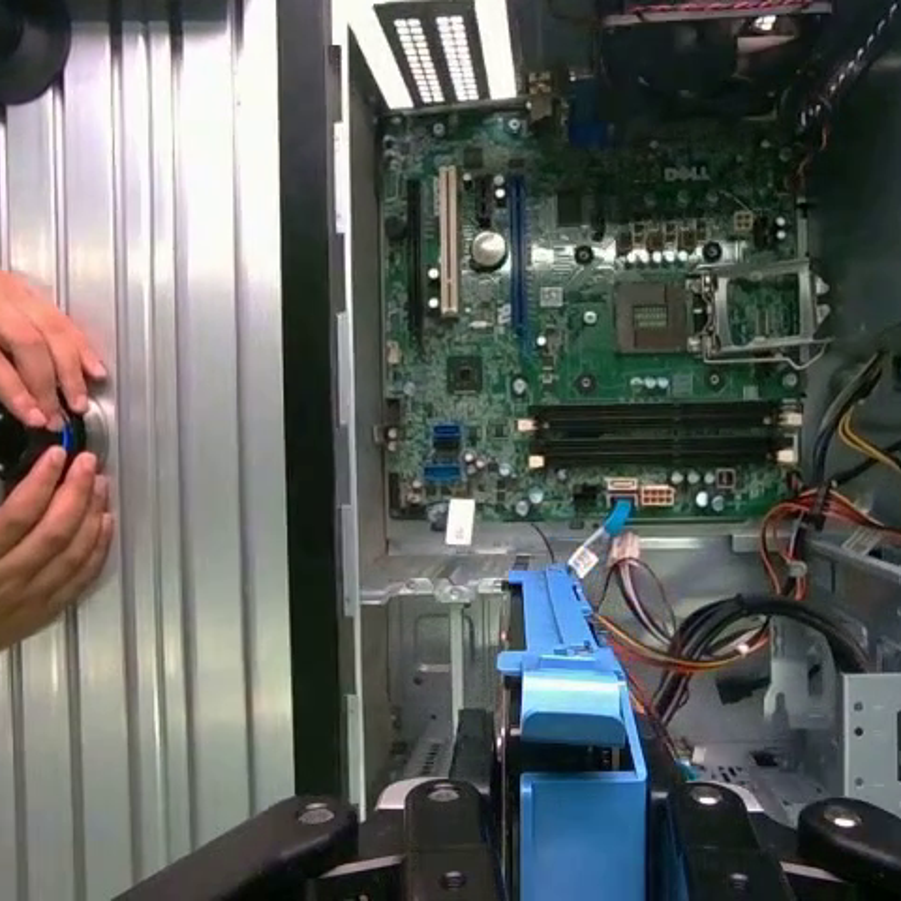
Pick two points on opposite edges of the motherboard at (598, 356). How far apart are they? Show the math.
Real span: about 21.5 cm
Endpoints: (598, 147), (598, 509)
Span in the image = 509 - 147 = 362 px
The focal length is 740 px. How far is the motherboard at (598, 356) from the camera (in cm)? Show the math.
Distance = focal length * real span / span in the image = 740 * 21.5 / 362 = 44.0 cm
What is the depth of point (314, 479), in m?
0.292
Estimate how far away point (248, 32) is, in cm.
47.1
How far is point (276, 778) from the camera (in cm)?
47.7
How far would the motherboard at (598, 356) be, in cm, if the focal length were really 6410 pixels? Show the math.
Distance = focal length * real span / span in the image = 6410 * 21.5 / 362 = 380.7 cm
